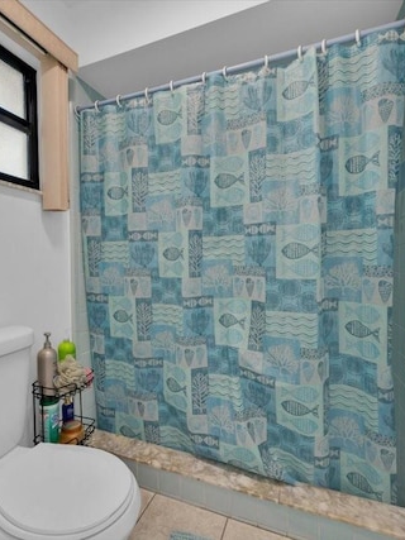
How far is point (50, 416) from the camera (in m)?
1.29
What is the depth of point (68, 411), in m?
1.42
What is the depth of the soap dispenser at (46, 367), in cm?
132.8
